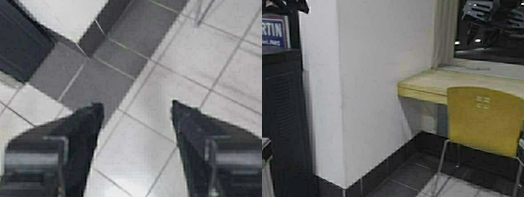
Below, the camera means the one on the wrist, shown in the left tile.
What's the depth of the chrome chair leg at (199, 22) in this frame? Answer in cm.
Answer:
137.0 cm
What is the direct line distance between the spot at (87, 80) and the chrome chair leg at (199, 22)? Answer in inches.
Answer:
24.1 in
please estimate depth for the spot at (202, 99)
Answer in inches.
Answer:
49.3 in
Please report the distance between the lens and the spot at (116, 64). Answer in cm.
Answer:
140.1 cm
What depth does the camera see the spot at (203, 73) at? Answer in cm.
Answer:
128.5 cm
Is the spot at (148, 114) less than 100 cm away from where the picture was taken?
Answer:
no
